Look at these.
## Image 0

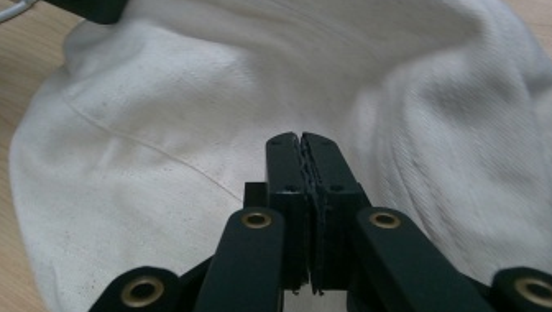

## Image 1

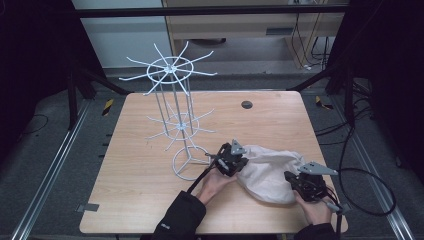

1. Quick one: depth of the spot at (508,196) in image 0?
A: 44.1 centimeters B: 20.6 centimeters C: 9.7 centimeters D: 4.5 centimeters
C
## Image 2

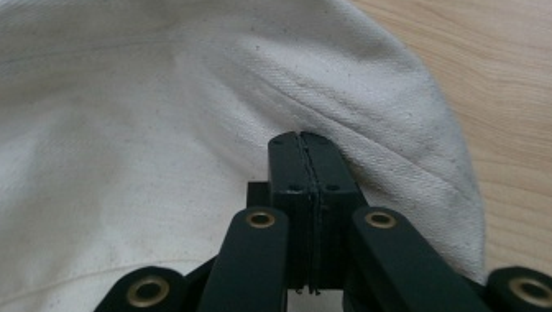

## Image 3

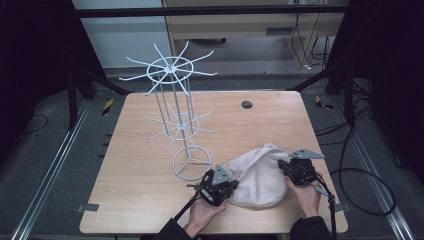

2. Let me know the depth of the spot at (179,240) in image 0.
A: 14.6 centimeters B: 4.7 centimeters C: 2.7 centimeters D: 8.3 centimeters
A
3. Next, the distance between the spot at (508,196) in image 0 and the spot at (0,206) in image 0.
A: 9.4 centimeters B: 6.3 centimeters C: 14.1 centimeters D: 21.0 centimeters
D
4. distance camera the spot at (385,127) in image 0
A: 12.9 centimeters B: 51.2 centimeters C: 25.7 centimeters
A
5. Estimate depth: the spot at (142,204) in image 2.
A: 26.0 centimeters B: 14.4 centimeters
B
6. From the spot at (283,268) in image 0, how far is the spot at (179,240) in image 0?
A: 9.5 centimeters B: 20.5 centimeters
A
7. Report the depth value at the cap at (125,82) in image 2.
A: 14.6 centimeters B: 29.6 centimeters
A
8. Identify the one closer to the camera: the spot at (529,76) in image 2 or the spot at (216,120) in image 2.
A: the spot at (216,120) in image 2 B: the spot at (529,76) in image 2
A
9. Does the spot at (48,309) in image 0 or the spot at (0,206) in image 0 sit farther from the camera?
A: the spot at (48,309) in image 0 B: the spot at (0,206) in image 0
B
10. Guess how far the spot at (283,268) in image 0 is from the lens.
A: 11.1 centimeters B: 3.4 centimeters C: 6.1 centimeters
C
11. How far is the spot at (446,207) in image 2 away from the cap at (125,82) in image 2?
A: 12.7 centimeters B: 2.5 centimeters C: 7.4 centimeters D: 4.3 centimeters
A
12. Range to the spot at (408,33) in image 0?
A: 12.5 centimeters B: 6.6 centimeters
A
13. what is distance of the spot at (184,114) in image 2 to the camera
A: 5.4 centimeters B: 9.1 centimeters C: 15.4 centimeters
C
